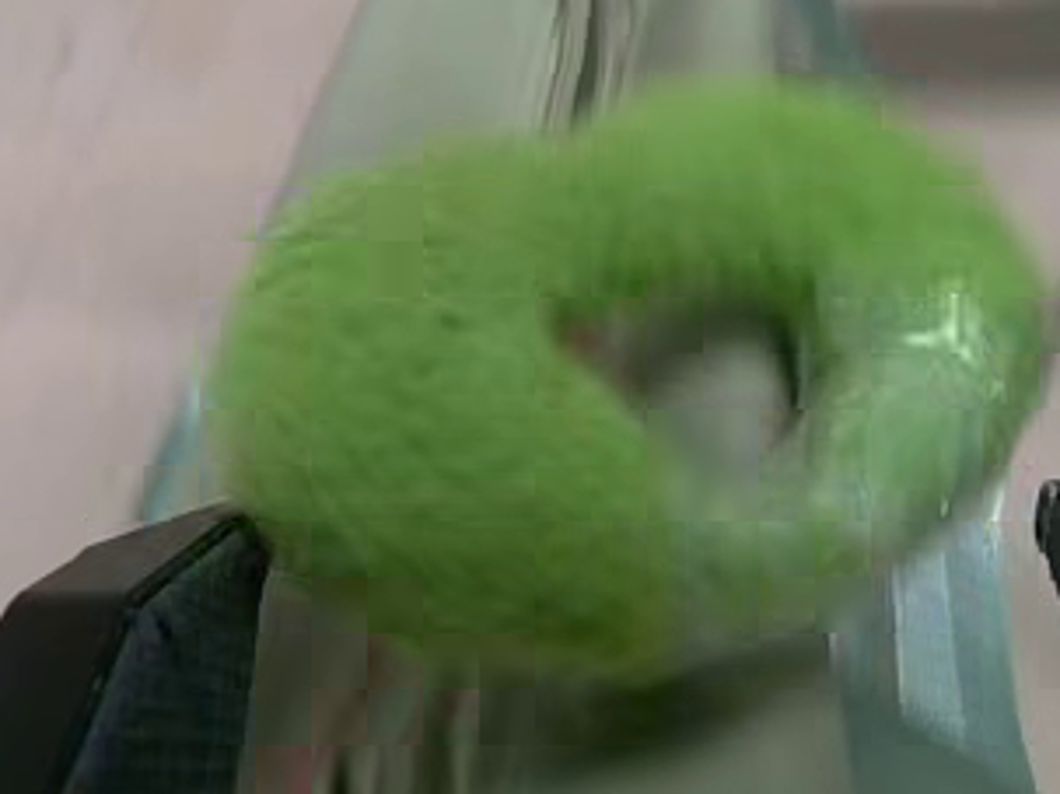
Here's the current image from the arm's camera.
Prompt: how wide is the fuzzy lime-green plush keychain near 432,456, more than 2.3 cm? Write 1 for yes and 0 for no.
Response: 1

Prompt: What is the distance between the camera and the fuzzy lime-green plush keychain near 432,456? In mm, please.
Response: 96 mm or so.

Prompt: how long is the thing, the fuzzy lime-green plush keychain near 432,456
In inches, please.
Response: 2.6 in end to end.

